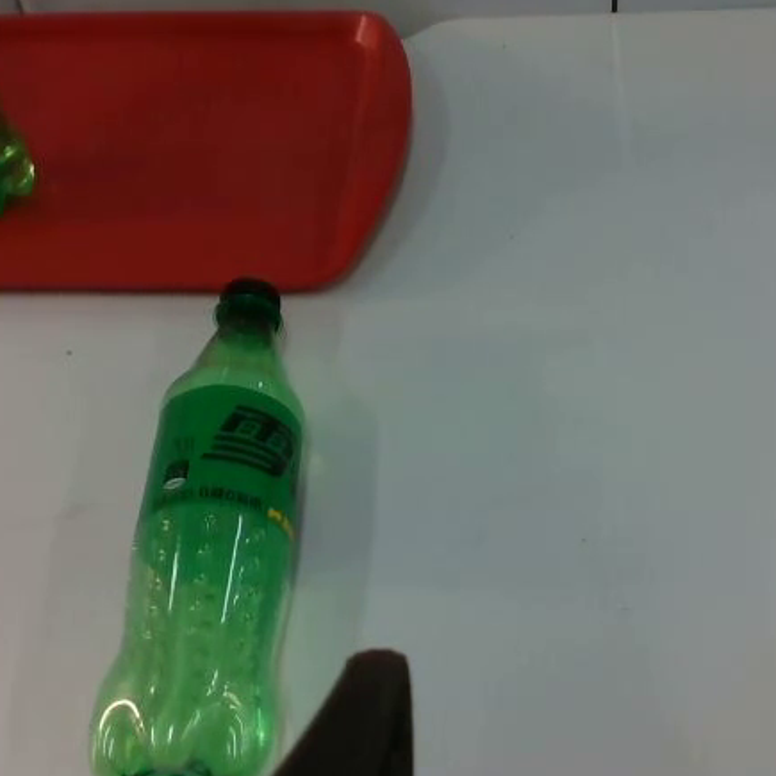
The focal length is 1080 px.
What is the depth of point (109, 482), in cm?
49.7
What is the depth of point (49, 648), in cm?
44.4
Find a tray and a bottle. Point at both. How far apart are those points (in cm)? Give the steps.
Tray: at (213, 147), depth ~ 65.0 cm
Bottle: at (184, 721), depth ~ 37.7 cm
Gap in the image plane ~ 27.3 cm
Depth gap = 65.0 - 37.7 = 27.3 cm
Distance = sqrt(gap in the image plane**2 + depth gap**2) = sqrt(27.3**2 + 27.3**2) = 38.6 cm
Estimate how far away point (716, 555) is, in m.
0.462
